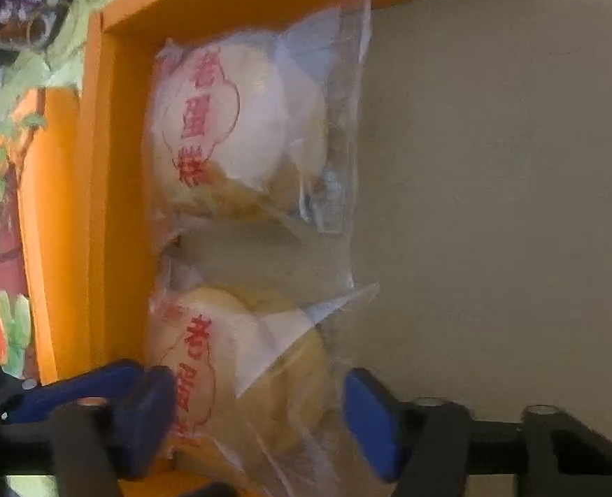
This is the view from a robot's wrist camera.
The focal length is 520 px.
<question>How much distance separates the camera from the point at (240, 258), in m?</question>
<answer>0.223 meters</answer>
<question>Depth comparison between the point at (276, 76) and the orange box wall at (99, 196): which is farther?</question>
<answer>The orange box wall at (99, 196)</answer>
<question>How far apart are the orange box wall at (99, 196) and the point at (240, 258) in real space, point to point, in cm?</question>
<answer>6.8 centimeters</answer>
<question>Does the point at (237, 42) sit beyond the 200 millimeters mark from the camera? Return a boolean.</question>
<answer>False</answer>
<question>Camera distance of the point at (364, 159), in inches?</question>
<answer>7.3 inches</answer>
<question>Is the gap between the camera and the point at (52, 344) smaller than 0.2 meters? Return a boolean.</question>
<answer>False</answer>
